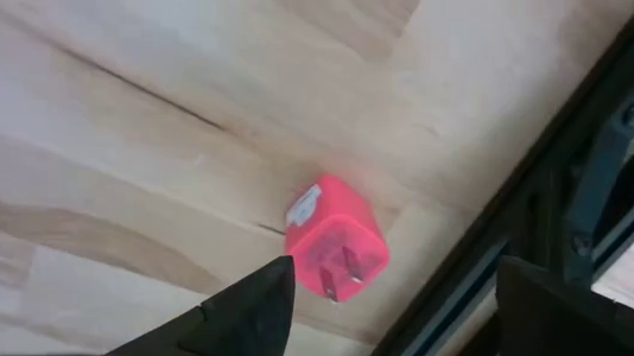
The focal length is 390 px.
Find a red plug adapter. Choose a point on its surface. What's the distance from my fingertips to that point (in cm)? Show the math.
Where the fingertips would meet: at (405, 276), depth ≈ 10.9 cm
Red plug adapter: at (336, 247), depth ≈ 14.9 cm
Forward = object depth - fingertip depth = 14.9 - 10.9 = 4.0 cm
Right of the fingertips ≈ -2.2 cm
Down from the fingertips ≈ -0.4 cm
Straight-line distance = √(forward² + right² + down²) = √(4.0² + (-2.2)² + (-0.4)²) = 4.6 cm
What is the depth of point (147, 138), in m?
0.156
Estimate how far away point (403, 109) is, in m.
0.171
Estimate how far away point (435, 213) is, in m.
0.200
